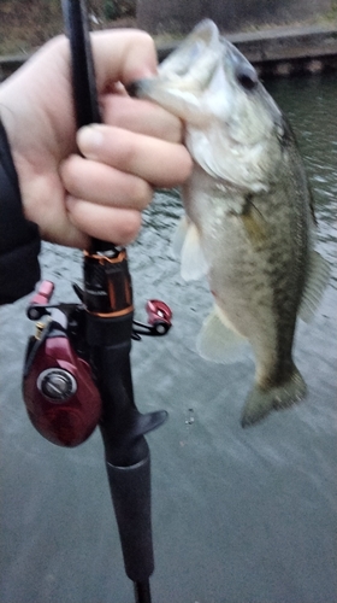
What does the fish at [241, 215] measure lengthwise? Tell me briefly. close to 17.3 cm
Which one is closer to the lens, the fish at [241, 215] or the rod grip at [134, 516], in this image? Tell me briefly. The fish, I think.
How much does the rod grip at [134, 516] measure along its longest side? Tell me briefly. 5.8 cm end to end.
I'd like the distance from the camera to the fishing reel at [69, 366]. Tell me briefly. Depth: 37.9 cm.
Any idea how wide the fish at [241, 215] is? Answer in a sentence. I'd estimate 5.8 cm.
